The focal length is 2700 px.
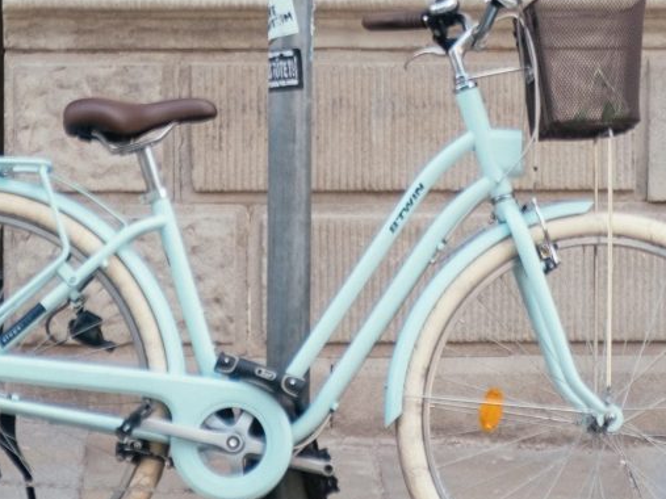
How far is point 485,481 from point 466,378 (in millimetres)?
1500

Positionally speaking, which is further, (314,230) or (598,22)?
(314,230)

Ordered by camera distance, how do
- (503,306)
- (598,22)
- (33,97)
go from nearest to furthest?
(598,22) → (503,306) → (33,97)

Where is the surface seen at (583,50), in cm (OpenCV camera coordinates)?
(52, -41, 561)

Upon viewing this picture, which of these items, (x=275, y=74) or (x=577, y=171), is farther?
(x=577, y=171)

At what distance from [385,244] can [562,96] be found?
525mm

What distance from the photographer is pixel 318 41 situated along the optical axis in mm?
8743

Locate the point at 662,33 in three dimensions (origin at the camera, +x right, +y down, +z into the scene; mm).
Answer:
(1073, -703, 8820)

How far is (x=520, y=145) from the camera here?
5.90 m

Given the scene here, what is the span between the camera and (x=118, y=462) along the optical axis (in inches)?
238

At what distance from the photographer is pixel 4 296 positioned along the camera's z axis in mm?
7548

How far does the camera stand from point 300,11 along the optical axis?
18.6 feet

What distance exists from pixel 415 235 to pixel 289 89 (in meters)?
3.08

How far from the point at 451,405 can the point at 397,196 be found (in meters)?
2.92

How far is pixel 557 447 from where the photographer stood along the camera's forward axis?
273 inches

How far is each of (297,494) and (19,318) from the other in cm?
72

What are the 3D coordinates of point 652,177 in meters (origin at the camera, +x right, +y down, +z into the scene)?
(1.04, -0.23, 8.83)

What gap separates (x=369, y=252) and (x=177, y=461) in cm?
61

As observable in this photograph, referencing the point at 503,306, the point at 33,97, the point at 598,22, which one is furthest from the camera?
the point at 33,97

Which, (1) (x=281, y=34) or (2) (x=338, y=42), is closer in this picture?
(1) (x=281, y=34)

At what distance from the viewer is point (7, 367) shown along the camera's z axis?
5795 millimetres

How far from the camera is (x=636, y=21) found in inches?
224

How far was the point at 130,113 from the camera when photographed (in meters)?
5.74
